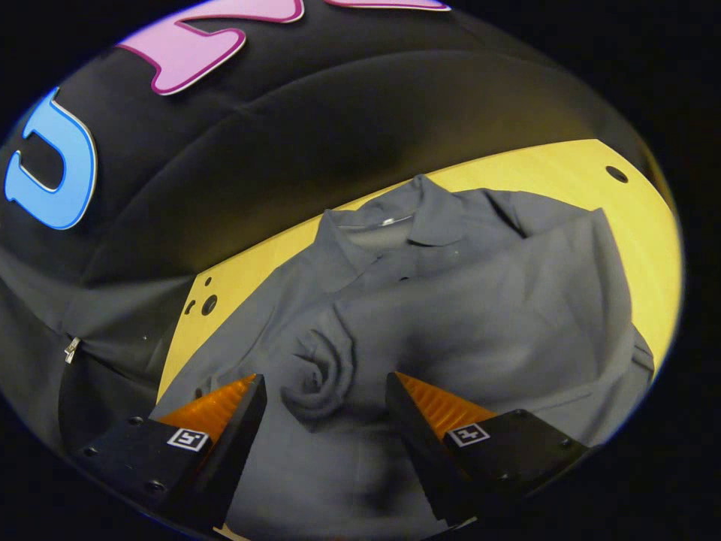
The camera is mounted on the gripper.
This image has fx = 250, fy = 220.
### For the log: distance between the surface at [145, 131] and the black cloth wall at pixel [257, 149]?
6.4 in

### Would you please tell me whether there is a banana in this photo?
No, there isn't.

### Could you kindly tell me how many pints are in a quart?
Two pints

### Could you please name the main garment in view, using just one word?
Shirt

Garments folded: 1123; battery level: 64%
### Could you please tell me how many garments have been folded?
1123 garments

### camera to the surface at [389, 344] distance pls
9.0 in

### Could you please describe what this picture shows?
A dark grey collared shirt lies partly folded on a yellowish wooden surface in front of black fabric with colourful letters, with a gripper's two jaws reaching in from below.

